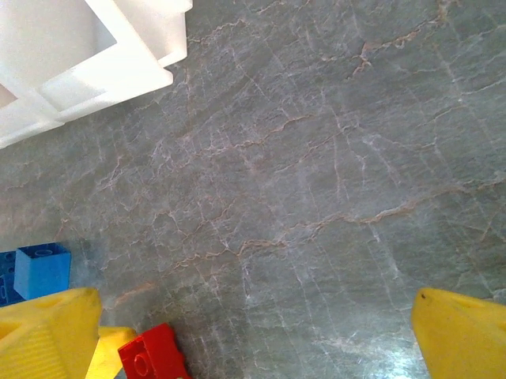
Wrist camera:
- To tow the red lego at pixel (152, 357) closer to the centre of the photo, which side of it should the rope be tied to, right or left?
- Right.
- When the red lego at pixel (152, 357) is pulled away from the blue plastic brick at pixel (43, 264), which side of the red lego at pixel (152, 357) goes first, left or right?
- Right.
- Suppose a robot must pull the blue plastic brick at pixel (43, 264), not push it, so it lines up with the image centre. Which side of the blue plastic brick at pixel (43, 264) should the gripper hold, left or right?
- Right.
